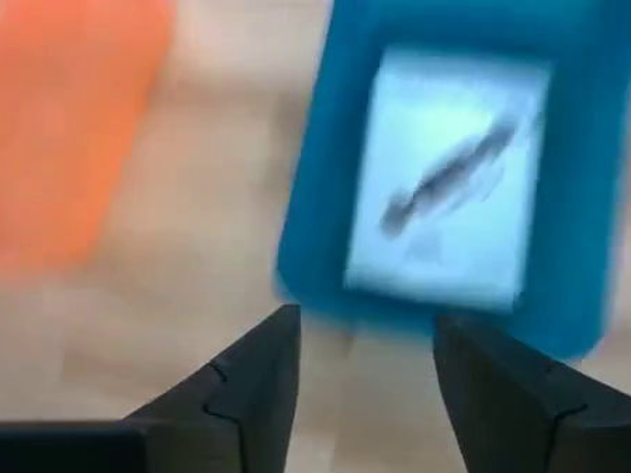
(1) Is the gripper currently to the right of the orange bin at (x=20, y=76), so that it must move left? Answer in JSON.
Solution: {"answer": true}
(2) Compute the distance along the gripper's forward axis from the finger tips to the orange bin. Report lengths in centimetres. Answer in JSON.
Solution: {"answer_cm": 19.1}
